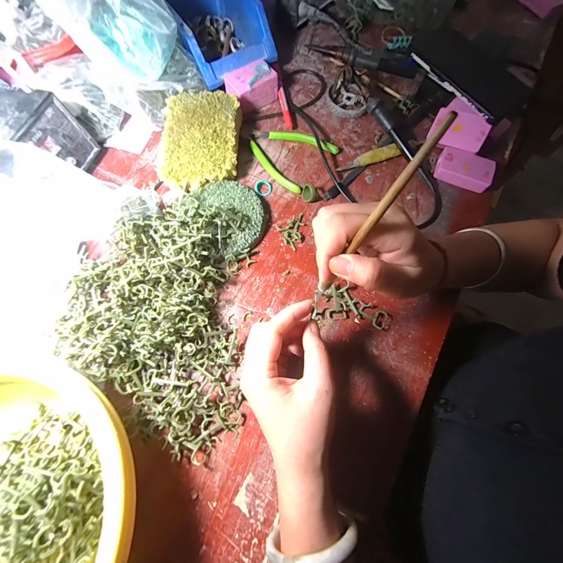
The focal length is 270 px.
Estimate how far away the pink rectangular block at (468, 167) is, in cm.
37.5
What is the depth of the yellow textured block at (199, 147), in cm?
36.3
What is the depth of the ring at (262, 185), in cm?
37.1
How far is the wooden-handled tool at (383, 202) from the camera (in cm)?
17.8
